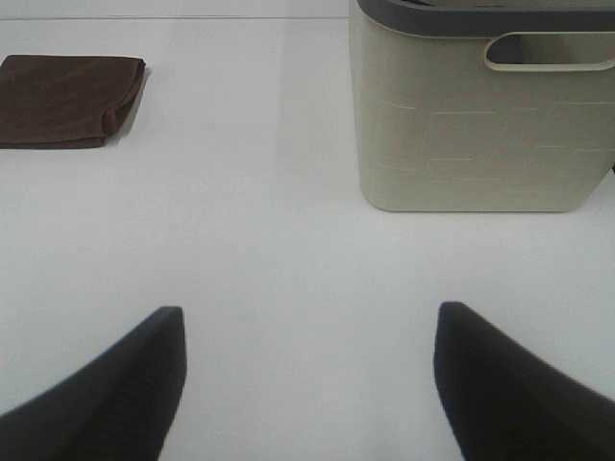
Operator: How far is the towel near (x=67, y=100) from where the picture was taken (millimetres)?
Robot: It's roughly 549 millimetres from the lens.
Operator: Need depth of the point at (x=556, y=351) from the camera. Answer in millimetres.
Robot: Maybe 368 millimetres.
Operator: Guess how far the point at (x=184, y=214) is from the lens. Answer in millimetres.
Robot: The camera is 463 millimetres from the point at (x=184, y=214).
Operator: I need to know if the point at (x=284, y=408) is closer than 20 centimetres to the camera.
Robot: No.
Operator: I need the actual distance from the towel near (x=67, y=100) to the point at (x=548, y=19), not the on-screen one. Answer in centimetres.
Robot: Close to 49.0 centimetres.
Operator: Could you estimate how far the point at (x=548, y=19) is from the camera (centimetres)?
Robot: Its depth is about 28.8 centimetres.
